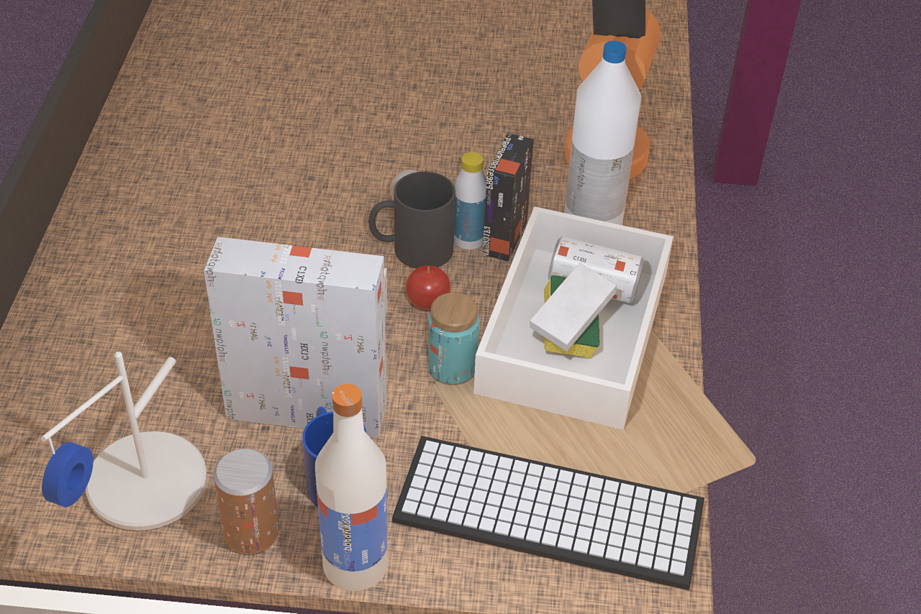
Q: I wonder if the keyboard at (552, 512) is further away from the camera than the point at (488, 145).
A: no
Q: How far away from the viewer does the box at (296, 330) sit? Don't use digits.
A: one hundred fifty-nine centimetres
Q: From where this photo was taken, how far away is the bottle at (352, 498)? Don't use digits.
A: one hundred forty-three centimetres
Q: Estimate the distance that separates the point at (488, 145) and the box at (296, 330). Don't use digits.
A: sixty-six centimetres
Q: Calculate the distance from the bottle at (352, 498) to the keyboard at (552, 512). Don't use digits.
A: thirty centimetres
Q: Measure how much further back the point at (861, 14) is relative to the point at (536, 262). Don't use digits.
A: two hundred eleven centimetres
